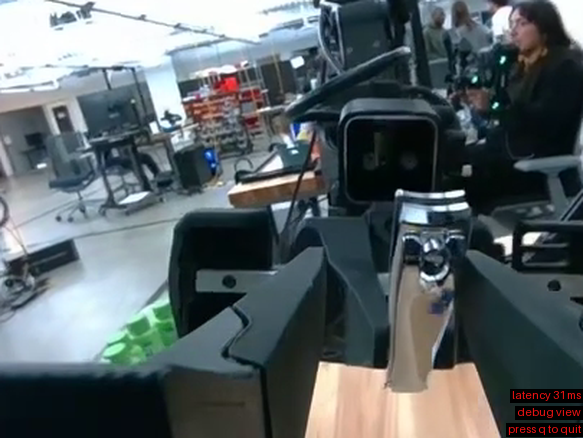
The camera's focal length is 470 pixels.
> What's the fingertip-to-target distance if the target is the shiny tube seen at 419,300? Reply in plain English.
About 1.0cm.
